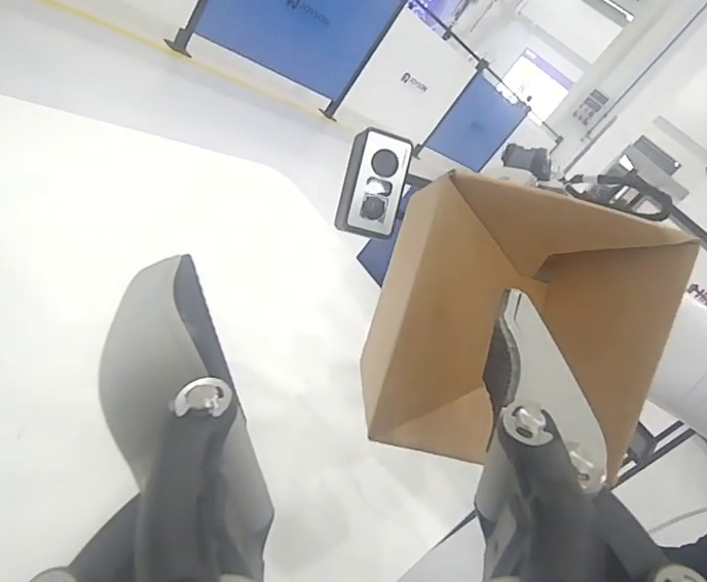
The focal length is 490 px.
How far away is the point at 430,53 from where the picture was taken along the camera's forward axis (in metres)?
4.252

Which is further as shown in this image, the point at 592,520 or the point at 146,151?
the point at 146,151

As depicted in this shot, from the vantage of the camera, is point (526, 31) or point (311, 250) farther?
point (526, 31)

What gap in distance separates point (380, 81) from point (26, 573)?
444.4 centimetres

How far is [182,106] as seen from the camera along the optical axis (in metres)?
2.712

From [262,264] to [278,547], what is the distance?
1.113 feet

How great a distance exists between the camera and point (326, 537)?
355 mm

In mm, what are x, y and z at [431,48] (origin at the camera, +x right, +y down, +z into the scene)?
(665, -2081, 4220)

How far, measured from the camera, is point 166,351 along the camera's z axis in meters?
0.100

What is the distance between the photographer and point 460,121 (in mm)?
5080

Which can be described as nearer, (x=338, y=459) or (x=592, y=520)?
(x=592, y=520)

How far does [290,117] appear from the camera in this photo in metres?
3.689

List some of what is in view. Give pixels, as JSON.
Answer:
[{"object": "carton", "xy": [579, 276]}]

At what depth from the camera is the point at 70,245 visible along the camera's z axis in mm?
424

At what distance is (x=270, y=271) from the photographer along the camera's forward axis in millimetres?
591

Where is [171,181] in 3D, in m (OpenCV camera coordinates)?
(-0.218, -0.132, 0.599)

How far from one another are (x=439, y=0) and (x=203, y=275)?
21.648ft

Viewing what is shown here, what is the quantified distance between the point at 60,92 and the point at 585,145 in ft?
17.614
